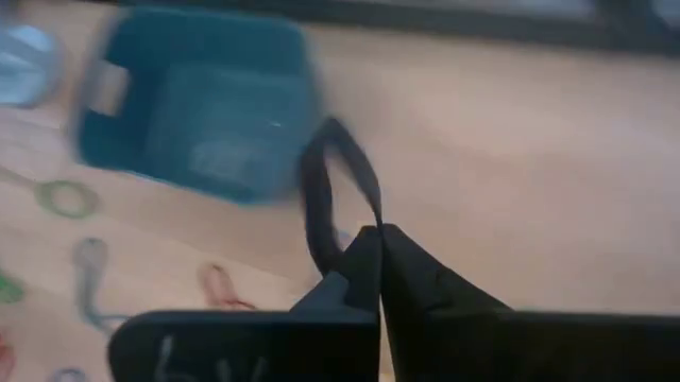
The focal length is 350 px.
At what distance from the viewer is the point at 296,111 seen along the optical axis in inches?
12.74

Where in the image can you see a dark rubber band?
(324, 180)

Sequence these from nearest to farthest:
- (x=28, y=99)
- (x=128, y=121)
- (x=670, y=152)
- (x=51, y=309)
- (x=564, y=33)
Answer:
1. (x=670, y=152)
2. (x=564, y=33)
3. (x=128, y=121)
4. (x=51, y=309)
5. (x=28, y=99)

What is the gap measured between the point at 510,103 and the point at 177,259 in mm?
332

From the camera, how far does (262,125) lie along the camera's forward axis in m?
0.33

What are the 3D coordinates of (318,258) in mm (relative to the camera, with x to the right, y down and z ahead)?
(-18, 59, 300)

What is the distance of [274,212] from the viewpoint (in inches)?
12.46

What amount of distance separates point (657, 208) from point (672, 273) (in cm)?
4.5

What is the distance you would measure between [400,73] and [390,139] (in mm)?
61

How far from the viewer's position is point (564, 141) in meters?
0.27

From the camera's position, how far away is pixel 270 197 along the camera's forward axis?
12.56 inches

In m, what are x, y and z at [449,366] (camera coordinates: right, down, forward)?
(0.017, 0.027, 0.052)

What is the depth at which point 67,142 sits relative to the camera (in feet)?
1.28

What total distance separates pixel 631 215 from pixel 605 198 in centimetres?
2.0

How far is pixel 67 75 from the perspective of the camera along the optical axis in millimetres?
408

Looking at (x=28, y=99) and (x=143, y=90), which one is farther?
(x=28, y=99)

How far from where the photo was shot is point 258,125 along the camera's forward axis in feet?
1.09

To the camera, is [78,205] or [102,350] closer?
[102,350]

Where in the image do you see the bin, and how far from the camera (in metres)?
(192, 106), 0.353 metres
